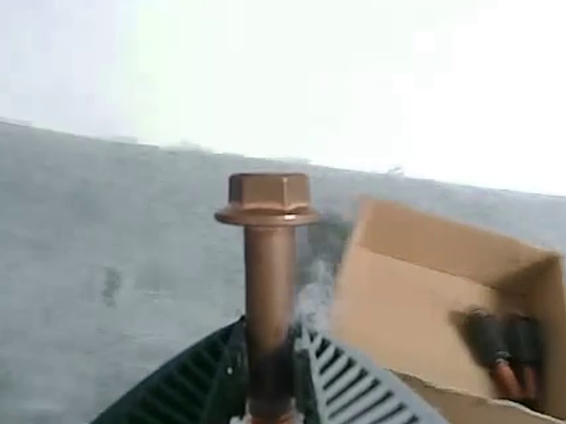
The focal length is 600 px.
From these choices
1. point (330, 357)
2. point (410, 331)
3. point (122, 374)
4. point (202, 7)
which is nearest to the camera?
point (330, 357)

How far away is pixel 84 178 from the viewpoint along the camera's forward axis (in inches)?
18.23

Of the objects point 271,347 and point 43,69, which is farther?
point 43,69

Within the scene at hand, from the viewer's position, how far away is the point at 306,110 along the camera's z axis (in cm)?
56.7

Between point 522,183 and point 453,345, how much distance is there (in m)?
0.28

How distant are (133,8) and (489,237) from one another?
1.132ft

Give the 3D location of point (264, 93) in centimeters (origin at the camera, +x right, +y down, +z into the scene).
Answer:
(-1.7, -10.9, 55.8)

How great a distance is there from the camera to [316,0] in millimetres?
511

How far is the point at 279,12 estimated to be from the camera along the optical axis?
1.694ft

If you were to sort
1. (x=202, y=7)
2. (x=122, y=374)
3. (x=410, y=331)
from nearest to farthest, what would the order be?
(x=122, y=374) → (x=410, y=331) → (x=202, y=7)

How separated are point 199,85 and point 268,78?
0.208 ft

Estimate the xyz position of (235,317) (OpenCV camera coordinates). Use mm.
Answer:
(-30, 67, 376)

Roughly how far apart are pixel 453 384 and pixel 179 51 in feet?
1.18

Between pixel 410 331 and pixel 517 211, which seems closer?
pixel 410 331

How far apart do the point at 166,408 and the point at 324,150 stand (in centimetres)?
50.2

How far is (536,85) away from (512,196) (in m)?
0.10

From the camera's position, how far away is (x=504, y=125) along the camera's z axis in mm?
573

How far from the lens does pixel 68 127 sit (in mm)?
577

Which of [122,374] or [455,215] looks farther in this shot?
[455,215]

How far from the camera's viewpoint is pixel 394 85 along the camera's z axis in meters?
0.55

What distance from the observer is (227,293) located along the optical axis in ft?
1.28

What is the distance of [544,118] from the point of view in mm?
569

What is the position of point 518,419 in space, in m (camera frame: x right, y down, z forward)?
(0.126, 0.111, 0.315)
